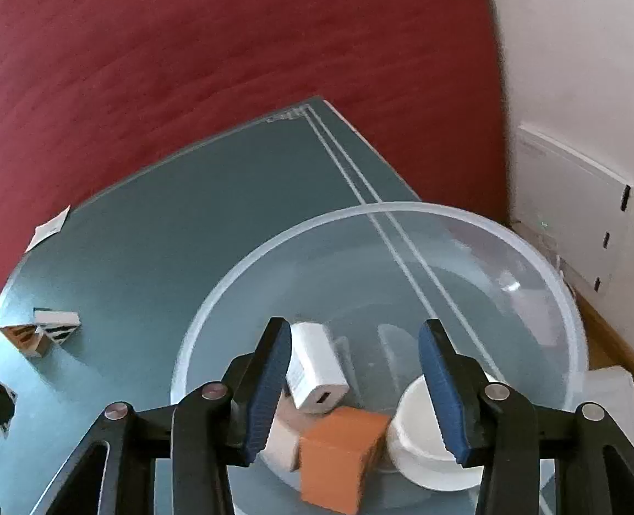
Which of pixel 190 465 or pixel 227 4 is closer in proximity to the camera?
pixel 190 465

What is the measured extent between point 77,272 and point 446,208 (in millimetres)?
469

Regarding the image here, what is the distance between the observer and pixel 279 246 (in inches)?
8.72

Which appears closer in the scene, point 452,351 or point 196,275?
point 452,351

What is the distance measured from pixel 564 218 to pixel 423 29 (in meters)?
0.557

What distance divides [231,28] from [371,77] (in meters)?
0.306

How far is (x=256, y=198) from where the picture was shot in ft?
1.220

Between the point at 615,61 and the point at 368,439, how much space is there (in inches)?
26.17

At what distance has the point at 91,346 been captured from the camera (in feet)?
0.877

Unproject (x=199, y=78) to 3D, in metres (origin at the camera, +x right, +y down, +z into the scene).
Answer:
(-0.241, -0.345, 0.577)

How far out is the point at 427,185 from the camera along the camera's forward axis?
81.1 centimetres

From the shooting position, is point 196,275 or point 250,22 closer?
point 196,275

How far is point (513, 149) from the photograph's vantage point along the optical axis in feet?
2.516

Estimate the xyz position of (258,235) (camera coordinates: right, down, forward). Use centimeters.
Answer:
(-5.4, -2.0, 31.2)

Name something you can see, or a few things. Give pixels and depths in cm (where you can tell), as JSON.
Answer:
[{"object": "clear plastic bowl", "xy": [540, 264]}, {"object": "white charger", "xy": [316, 368], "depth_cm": 15.1}, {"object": "white cup", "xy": [423, 442], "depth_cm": 11.4}, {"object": "orange block", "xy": [343, 461], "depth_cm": 11.9}, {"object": "tan block", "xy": [281, 442], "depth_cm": 14.5}]

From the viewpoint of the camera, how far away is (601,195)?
1.680 feet

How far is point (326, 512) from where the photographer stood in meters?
0.126

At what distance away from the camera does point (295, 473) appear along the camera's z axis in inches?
5.62
